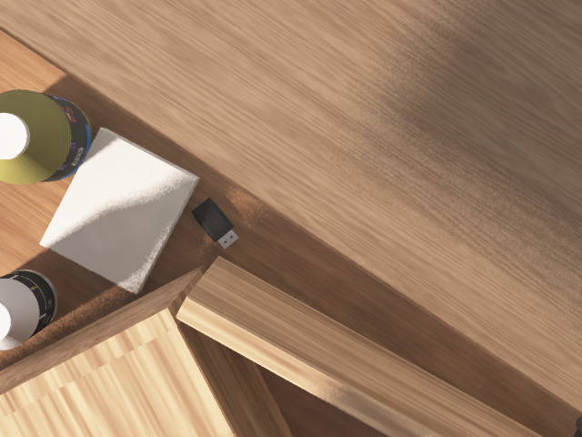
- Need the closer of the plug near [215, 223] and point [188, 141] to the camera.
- The plug near [215, 223] and point [188, 141] differ in depth, and the closer of them is the plug near [215, 223].
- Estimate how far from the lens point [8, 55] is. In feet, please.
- The camera sees point [8, 55] at a depth of 4.1 feet.
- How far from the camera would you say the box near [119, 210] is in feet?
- The box near [119, 210] has a depth from the camera of 4.0 feet.
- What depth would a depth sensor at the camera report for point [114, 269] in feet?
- The distance from the camera to point [114, 269] is 4.0 feet.
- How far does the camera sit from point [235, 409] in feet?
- From the lens, point [235, 409] is about 3.6 feet away.
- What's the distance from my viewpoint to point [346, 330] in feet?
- From the lens, point [346, 330] is about 4.1 feet away.
